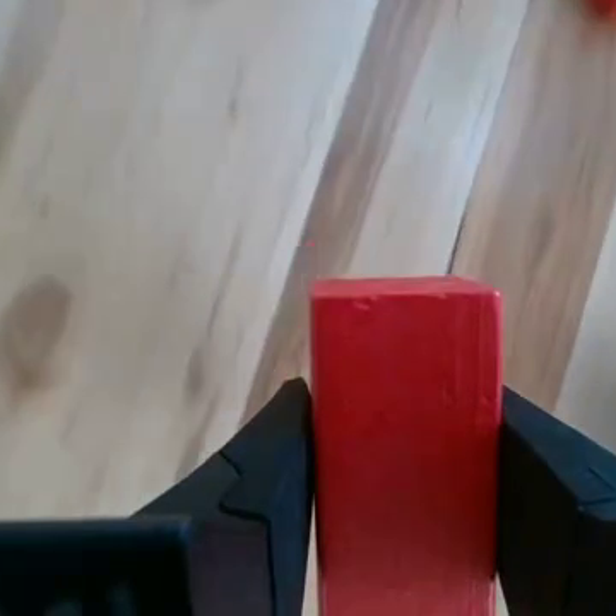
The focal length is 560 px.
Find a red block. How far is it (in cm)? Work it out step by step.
Position in the image: (406, 331)
Opposite edges: (315, 446), (497, 446)
Span in the image = 497 − 315 = 182 px
Physical span ≈ 2.8 cm
Distance from the camera = focal length × physical span / span in the image = 560 × 2.8 / 182 = 8.6 cm
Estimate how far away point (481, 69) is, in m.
0.169
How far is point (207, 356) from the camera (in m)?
0.159
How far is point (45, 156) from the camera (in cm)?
16.0
